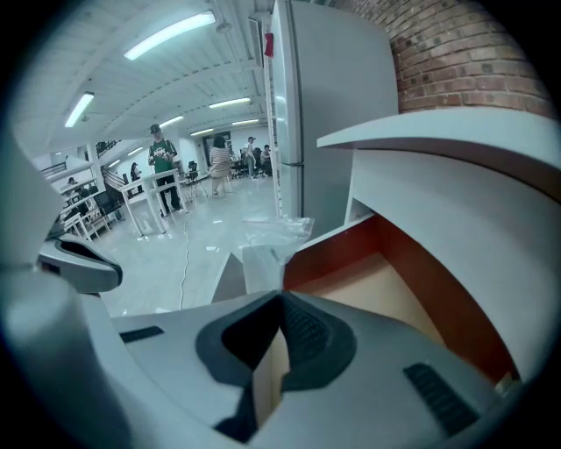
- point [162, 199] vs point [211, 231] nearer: Point [211, 231]
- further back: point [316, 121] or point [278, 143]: Point [278, 143]
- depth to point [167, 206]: 210 cm
